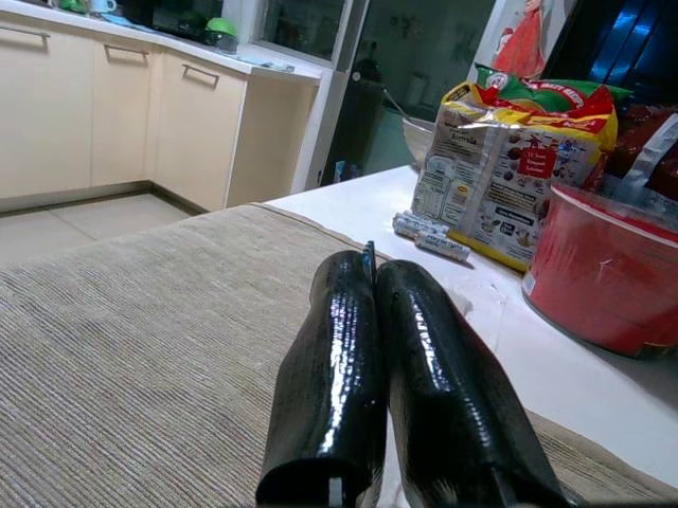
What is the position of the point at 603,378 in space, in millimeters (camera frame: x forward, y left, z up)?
(259, -162, -79)

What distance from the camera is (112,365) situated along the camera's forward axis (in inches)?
6.33

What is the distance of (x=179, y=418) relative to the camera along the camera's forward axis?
0.15m

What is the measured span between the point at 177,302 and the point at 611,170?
387mm

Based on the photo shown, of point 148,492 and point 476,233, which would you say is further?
point 476,233

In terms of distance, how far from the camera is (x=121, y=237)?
251 millimetres

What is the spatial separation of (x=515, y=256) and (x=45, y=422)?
1.175 ft

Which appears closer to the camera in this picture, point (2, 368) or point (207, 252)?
point (2, 368)

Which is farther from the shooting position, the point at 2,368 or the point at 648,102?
the point at 648,102

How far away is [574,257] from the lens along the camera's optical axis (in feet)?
0.95

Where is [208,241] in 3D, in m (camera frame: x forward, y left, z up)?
(0.271, 0.083, 0.005)

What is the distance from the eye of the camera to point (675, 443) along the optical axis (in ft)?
0.71

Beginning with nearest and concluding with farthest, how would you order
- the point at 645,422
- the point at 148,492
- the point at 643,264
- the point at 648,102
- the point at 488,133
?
the point at 148,492, the point at 645,422, the point at 643,264, the point at 488,133, the point at 648,102

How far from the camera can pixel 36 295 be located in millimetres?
183

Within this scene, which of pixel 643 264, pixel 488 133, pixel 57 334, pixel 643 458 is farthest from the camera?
pixel 488 133

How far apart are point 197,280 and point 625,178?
1.205ft

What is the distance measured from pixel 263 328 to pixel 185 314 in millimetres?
37

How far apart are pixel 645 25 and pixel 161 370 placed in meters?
0.57

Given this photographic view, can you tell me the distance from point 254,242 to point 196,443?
16.4cm

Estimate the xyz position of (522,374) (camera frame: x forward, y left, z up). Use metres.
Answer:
(0.238, -0.103, -0.070)

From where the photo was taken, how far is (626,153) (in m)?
0.38

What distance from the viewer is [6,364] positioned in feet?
0.49

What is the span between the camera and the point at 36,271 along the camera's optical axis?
19.7 cm
